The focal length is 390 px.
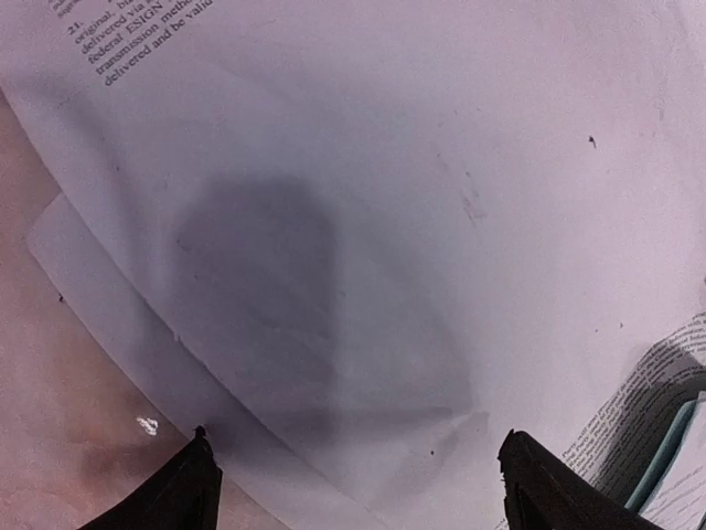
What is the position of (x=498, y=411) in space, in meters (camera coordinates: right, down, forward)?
(0.047, 0.048, 0.116)

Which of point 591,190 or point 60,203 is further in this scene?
point 591,190

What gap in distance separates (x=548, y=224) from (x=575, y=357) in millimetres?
49

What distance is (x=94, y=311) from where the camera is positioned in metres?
0.09

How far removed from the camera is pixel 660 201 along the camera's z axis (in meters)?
0.13

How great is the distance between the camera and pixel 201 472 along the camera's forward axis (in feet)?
0.28

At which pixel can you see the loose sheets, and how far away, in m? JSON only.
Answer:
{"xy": [419, 221], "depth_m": 0.104}

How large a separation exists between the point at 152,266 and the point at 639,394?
7.49 inches

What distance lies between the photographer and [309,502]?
104mm

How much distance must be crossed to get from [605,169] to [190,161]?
0.14 m

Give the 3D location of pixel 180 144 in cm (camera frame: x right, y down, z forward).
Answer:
(-4.3, -3.0, 8.8)

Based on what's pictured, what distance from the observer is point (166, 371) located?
92 mm

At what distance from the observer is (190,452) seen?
0.273 feet

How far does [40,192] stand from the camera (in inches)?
3.11

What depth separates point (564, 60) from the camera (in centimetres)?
11.2

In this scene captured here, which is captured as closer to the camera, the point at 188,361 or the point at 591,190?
the point at 188,361

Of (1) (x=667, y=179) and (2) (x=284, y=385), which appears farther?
(1) (x=667, y=179)

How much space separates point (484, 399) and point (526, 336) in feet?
0.08
